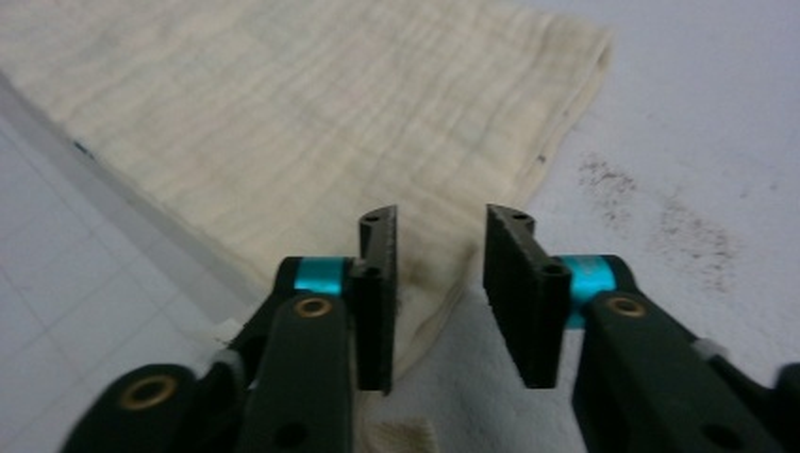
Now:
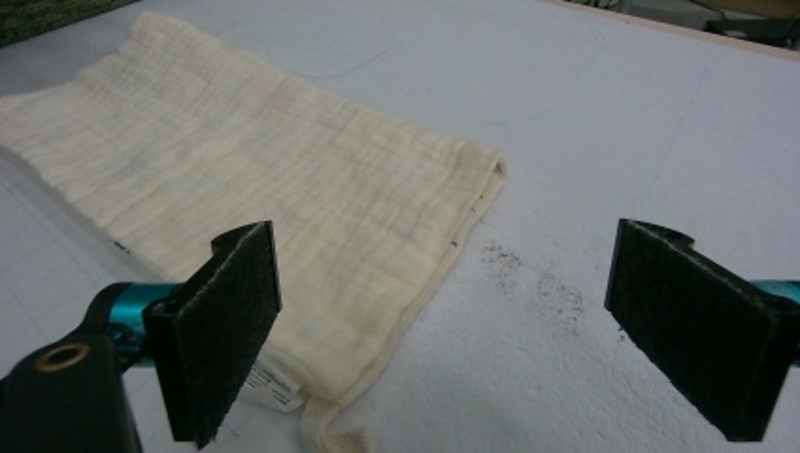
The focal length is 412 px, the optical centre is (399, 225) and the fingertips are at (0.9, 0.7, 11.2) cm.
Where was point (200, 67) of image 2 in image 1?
out of view
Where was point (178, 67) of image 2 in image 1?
out of view
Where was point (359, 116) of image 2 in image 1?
out of view
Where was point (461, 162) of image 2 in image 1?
[549, 45]
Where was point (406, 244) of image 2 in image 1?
[474, 157]
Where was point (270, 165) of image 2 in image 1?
[282, 45]
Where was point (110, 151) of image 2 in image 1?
[72, 24]
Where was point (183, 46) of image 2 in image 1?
out of view
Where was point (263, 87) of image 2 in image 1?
out of view
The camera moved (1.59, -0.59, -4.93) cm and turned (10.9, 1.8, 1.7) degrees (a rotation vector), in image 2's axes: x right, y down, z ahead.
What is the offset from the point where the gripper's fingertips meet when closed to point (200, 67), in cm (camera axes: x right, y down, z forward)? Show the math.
Match in image 1: out of view, so can't triangulate
Estimated depth ~ 27.5 cm
Right of the camera ~ -13.4 cm
Down from the camera ~ -10.7 cm
From the fingertips = (right, down, depth) - fingertips = (-13.4, -10.7, 27.5) - (0.9, 0.7, 11.2) = (-14.3, -11.4, 16.3) cm
If I closed now, would that point be between the fingertips? no
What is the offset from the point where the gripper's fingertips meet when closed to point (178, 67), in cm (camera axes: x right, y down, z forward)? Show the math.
Match in image 1: out of view, so can't triangulate
Estimated depth ~ 28.0 cm
Right of the camera ~ -15.2 cm
Down from the camera ~ -10.9 cm
From the fingertips = (right, down, depth) - fingertips = (-15.2, -10.9, 28.0) - (0.9, 0.7, 11.2) = (-16.1, -11.6, 16.8) cm
If I closed now, would that point be between the fingertips? no
